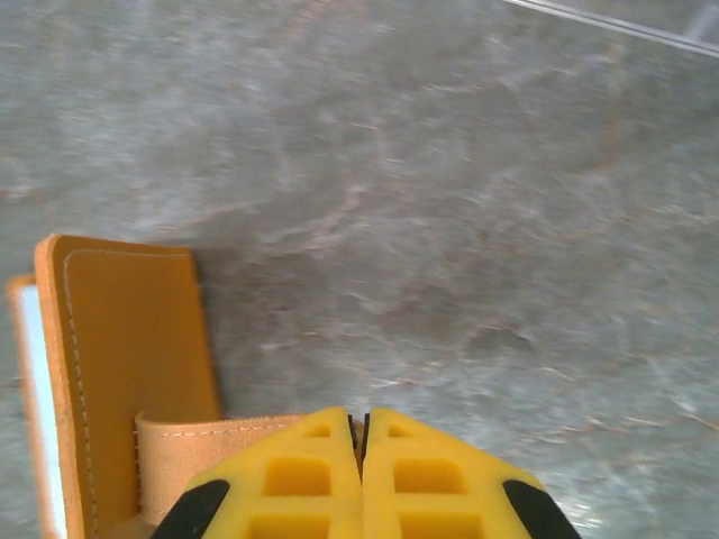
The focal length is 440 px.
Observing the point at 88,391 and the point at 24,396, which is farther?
the point at 24,396

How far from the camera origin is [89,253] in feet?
0.34

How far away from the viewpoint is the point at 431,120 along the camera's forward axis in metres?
0.14

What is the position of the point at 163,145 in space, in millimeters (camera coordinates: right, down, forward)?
(-75, -45, 163)

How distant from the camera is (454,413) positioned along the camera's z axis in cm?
14.1

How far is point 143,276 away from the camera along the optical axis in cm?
12.4

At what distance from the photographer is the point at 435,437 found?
7.7cm

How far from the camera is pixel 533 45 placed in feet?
0.44

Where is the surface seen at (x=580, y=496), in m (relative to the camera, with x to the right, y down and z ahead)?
(0.066, 0.071, 0.133)

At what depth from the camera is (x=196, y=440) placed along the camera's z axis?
0.10 metres

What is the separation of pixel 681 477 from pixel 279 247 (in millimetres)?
142

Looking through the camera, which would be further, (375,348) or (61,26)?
(61,26)

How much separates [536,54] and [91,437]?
0.513 feet

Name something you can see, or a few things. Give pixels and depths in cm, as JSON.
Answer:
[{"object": "card holder", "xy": [135, 337], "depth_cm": 11.5}, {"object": "tan strap", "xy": [214, 436], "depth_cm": 9.6}]

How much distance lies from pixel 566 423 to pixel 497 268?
0.170 feet

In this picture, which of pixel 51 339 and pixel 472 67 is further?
pixel 472 67

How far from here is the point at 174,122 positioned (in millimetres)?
162

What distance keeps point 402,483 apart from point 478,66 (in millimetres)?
122
